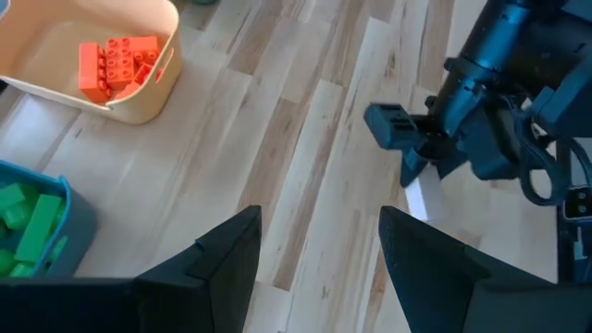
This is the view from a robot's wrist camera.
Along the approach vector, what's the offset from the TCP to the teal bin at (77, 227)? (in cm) 15.0 centimeters
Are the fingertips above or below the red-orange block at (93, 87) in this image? below
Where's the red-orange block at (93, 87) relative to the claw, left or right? left
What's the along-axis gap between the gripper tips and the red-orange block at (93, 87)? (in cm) 25.8 centimeters
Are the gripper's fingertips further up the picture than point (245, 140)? no
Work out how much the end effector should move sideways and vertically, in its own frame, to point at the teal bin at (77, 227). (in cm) left: 22.2 centimeters and down: 9.3 centimeters
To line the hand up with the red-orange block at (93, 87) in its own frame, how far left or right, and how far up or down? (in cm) left: 24.8 centimeters and up: 2.7 centimeters
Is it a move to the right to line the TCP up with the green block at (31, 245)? no
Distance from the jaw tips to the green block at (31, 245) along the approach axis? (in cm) 14.5 centimeters
